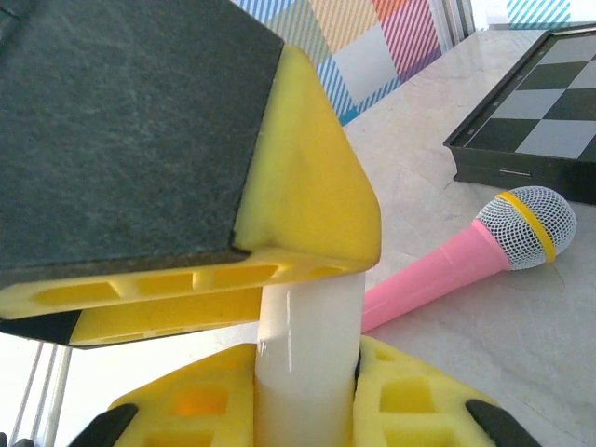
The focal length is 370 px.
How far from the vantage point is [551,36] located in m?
0.351

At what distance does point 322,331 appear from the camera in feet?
0.223

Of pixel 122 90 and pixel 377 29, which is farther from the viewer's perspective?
pixel 377 29

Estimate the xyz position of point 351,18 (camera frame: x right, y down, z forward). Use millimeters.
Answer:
(83, -297, 521)

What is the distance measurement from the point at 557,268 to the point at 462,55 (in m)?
0.376

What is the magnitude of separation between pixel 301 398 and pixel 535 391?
0.191 m

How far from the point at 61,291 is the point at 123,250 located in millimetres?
16

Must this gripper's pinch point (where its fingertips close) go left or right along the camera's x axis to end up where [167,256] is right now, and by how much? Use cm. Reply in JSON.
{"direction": "left", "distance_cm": 1.7}

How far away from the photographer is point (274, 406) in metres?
0.068

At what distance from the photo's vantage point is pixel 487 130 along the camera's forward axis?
29.9 cm

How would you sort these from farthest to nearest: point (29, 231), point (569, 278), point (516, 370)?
1. point (569, 278)
2. point (516, 370)
3. point (29, 231)

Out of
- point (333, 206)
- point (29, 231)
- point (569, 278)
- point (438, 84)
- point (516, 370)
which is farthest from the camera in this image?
point (438, 84)

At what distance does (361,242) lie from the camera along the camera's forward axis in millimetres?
69

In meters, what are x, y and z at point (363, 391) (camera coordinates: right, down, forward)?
(0.013, 0.030, 0.066)

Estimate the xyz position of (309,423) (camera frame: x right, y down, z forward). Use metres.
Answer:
(0.003, 0.036, 0.066)

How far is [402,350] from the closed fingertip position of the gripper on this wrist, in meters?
0.177

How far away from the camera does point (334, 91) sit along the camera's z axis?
1.833 ft

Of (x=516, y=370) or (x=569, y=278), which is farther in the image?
(x=569, y=278)

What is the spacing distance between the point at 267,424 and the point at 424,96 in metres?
0.484

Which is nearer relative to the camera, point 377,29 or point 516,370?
point 516,370

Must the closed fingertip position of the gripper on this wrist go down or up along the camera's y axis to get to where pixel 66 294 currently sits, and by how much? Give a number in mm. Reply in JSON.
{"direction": "up", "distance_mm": 25}

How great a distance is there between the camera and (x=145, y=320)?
97mm

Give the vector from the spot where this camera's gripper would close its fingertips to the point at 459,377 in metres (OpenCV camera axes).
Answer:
(0.098, 0.057, 0.125)

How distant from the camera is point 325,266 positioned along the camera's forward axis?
0.214ft

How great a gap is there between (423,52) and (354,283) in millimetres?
623

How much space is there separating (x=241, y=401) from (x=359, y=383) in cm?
2.2

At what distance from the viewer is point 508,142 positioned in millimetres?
277
